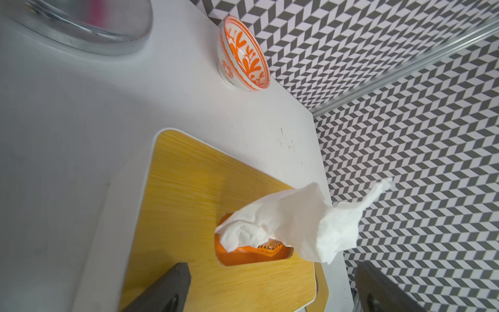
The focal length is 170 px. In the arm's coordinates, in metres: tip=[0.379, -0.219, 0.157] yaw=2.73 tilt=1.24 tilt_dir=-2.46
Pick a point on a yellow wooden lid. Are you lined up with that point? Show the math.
Yellow wooden lid: pixel (189, 194)
Where the gripper would land if it went straight down: (217, 268)
Gap right in the picture ≈ -0.031 m
Gap up in the picture ≈ 0.039 m
Picture right, in the arm's axes = (cos(yaw), sin(yaw)) = (cos(2.73), sin(2.73)) = (-0.916, 0.400)
Picture up, in the arm's axes = (-sin(yaw), cos(yaw)) = (-0.400, -0.916)
Move = gap right * picture right + gap up * picture up = -0.031 * (-0.916, 0.400) + 0.039 * (-0.400, -0.916) = (0.013, -0.048) m
New position = tip + move = (0.379, -0.219) + (0.013, -0.048) = (0.392, -0.267) m
Length of the move = sqrt(0.013^2 + (-0.048)^2) = 0.050 m
Lined up (within 0.02 m)? 0.050 >= 0.02, so no
